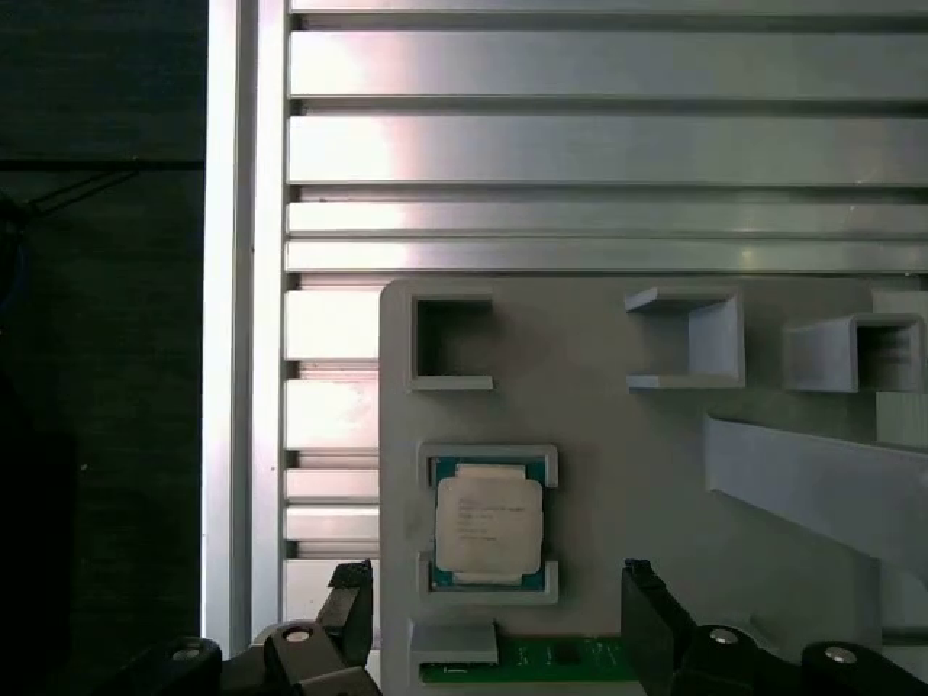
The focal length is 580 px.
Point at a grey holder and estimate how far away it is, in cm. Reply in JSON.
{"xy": [703, 358], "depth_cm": 23.6}
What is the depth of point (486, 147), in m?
0.261
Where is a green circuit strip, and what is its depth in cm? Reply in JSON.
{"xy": [540, 659], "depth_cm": 23.1}
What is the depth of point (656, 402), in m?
0.250
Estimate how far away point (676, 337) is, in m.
0.251
